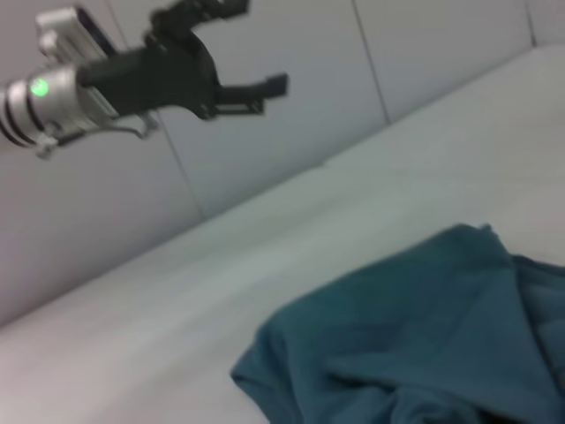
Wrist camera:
From the camera, how far is the panelled wall at pixel (295,77)?
=> Approx. 0.980 m.
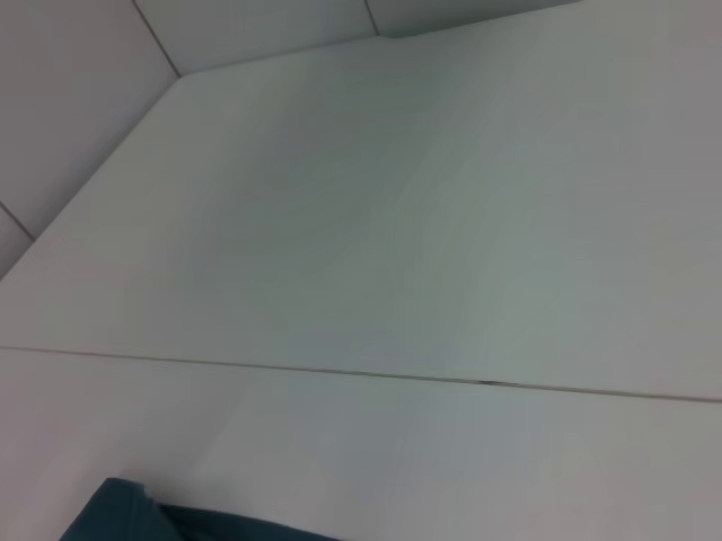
From the camera, how far is the shirt at pixel (123,514)?
=> Approx. 0.530 m.
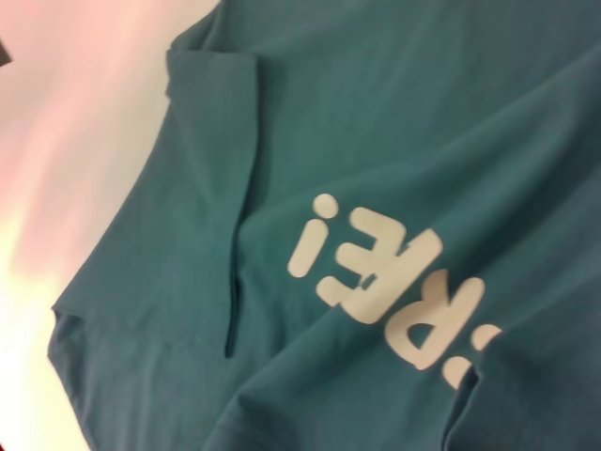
From the camera, how far is the lettering at pixel (394,272)?
=> Approx. 0.259 m.
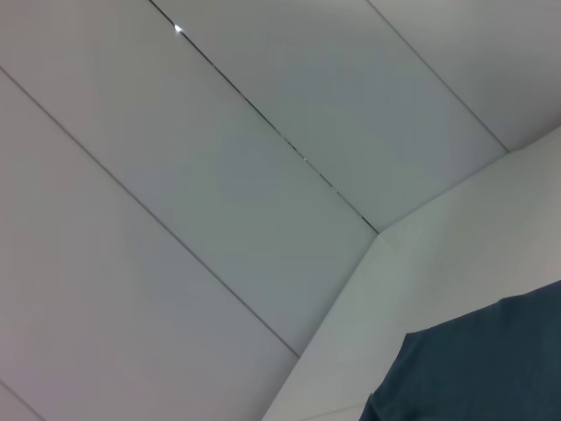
From the camera, how far is the blue shirt at pixel (489,374)?
=> Approx. 0.577 m.
